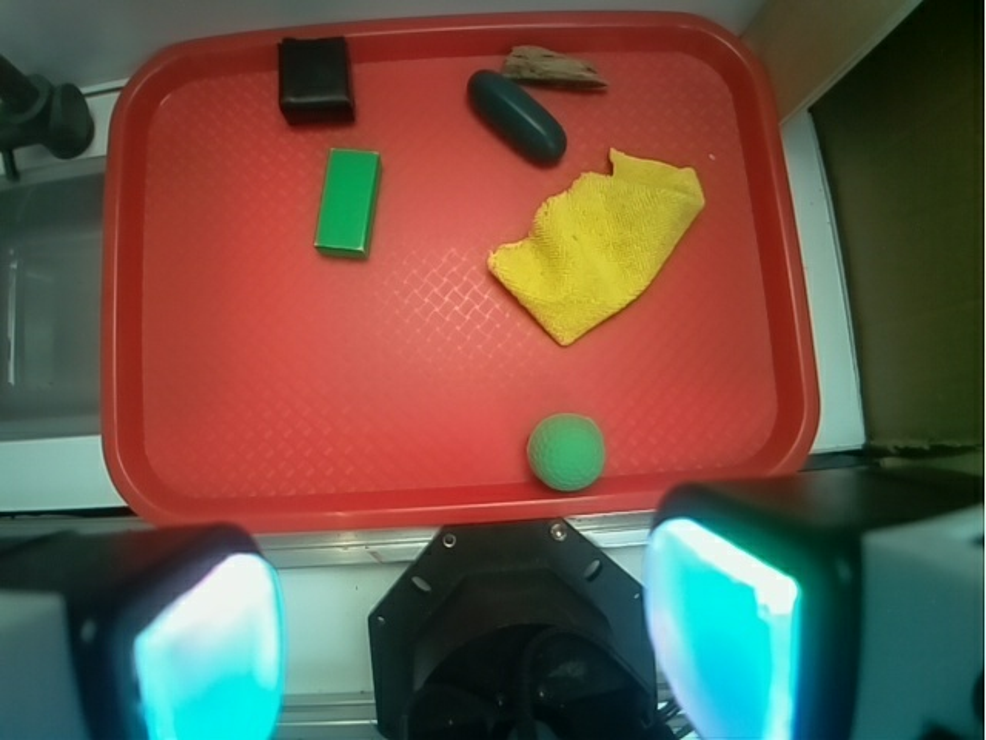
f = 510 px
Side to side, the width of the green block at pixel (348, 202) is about 3.1 cm.
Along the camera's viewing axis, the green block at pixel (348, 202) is 28.2 cm out.
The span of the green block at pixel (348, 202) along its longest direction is 6.3 cm.
